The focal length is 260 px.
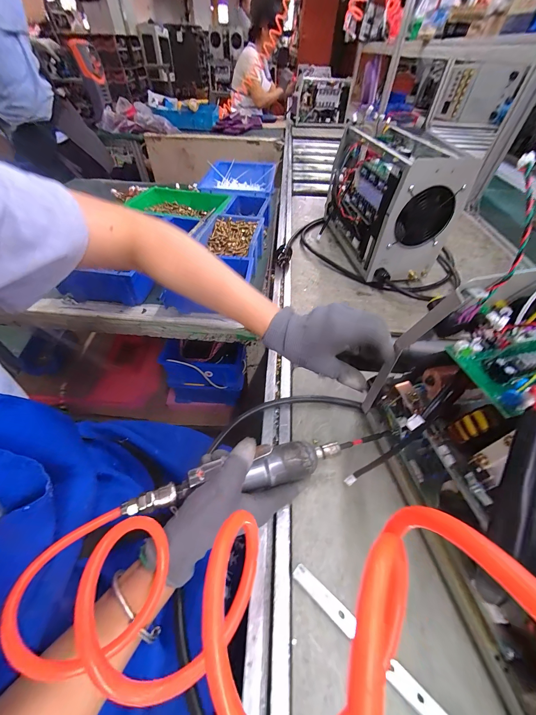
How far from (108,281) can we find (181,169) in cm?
155.4

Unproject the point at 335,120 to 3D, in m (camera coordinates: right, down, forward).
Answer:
(0.455, -1.589, 1.773)

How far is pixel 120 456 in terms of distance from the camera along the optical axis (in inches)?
15.12

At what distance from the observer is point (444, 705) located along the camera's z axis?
22.3 centimetres

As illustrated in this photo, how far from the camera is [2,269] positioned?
0.21 metres

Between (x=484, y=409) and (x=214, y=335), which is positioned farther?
(x=214, y=335)

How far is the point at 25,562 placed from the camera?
20.6 centimetres

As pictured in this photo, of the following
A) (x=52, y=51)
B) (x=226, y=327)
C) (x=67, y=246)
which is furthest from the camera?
(x=52, y=51)

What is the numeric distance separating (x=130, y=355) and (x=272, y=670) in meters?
0.79

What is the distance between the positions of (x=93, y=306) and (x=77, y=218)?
0.31 m

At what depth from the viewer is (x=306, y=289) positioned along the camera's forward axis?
0.61 metres

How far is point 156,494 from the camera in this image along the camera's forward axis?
0.27 m

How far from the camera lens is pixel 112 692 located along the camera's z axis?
12.7 cm

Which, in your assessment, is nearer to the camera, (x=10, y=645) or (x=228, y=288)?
(x=10, y=645)

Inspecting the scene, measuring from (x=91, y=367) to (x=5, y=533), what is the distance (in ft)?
2.21

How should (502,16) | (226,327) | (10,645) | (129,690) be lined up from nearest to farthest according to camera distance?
(129,690) < (10,645) < (226,327) < (502,16)

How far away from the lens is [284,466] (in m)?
0.29

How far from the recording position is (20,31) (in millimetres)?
1152

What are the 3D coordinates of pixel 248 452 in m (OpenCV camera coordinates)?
(-0.019, 0.095, 0.264)

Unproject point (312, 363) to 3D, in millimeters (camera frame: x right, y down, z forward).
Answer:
(52, 7, 312)

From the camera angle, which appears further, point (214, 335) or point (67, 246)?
point (214, 335)

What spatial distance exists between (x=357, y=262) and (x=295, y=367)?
0.36 meters

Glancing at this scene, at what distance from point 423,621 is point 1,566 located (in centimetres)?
36.7
